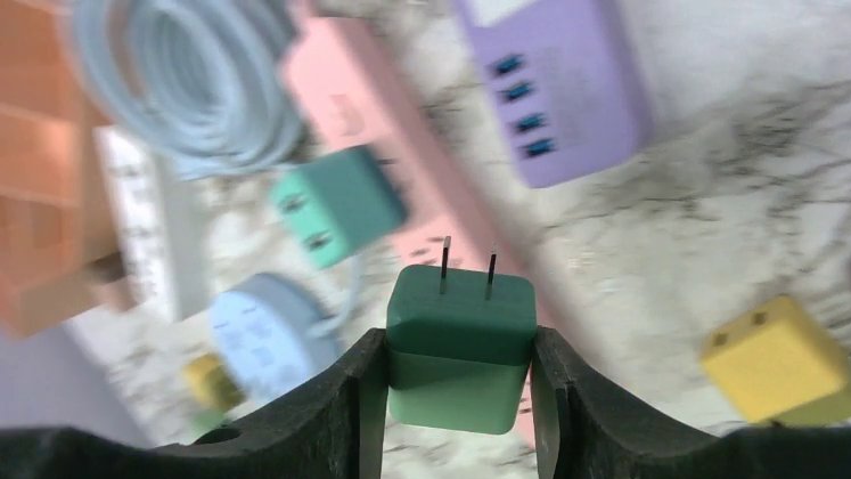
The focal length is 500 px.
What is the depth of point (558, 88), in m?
0.17
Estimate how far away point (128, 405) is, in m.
0.66
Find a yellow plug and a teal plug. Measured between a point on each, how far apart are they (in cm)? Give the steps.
Yellow plug: at (776, 362), depth ≈ 18.1 cm
Teal plug: at (336, 202), depth ≈ 19.9 cm
Offset in the image plane ≈ 17.9 cm
Depth offset = 19.9 − 18.1 = 1.8 cm
Distance = √(offset in the image plane² + depth offset²) = √(17.9² + 1.8²) = 18.0 cm
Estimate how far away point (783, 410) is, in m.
0.19
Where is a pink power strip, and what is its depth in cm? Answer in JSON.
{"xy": [346, 84], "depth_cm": 21.8}
